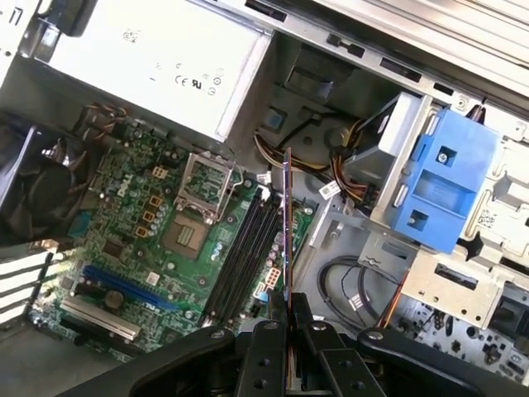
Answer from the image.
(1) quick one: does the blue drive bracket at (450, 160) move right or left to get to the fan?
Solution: Left.
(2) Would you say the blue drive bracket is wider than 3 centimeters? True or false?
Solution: True.
